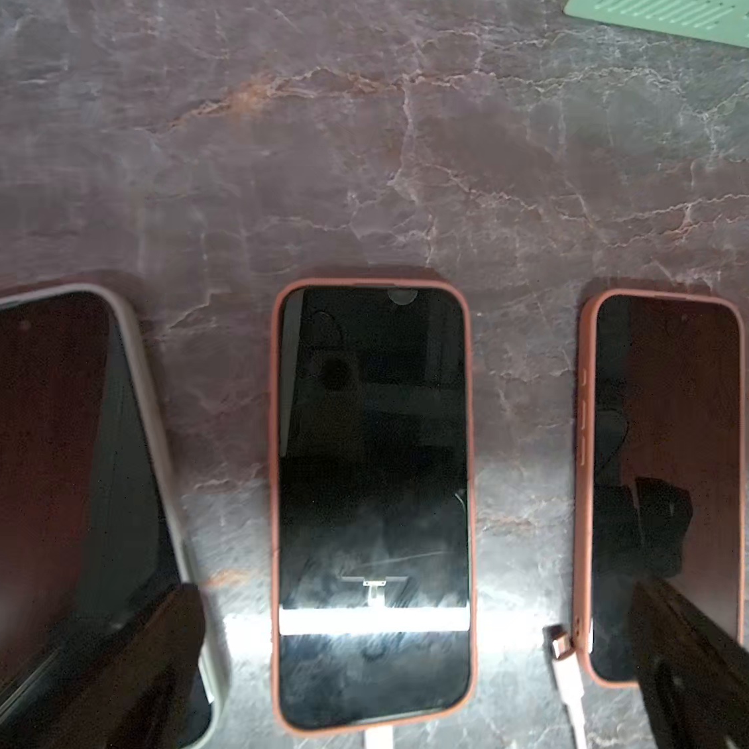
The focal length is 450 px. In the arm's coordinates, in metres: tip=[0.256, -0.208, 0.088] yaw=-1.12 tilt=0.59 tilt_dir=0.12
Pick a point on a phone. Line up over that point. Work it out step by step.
Phone: at (374, 604)
Going straight down, the gripper lands at: (375, 510)
Error right in the image ≈ 0.000 m
Error up in the image ≈ -0.031 m
Image right, in the arm's axes = (cos(yaw), sin(yaw)) = (cos(-1.12), sin(-1.12)) = (0.436, -0.900)
Image up, in the arm's axes = (-sin(yaw), cos(yaw)) = (0.900, 0.436)
Move = error right * image right + error up * image up = 0.000 * (0.436, -0.900) + (-0.031) * (0.900, 0.436) = (-0.028, -0.014) m
Target = tip + move = (0.256, -0.208) + (-0.028, -0.014) = (0.228, -0.222) m
Length of the move = sqrt((-0.028)^2 + (-0.014)^2) = 0.031 m
Lined up before moving (within 0.02 m)? 0.031 >= 0.02, so no
